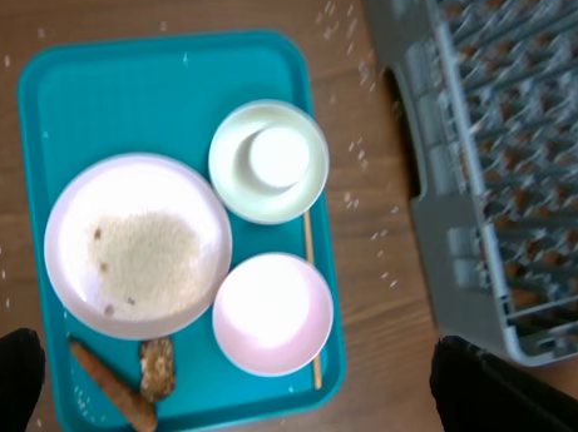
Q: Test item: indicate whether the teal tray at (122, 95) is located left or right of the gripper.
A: left
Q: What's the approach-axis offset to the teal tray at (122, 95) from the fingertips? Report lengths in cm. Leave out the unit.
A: 37.0
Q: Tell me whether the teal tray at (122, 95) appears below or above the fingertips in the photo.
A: above
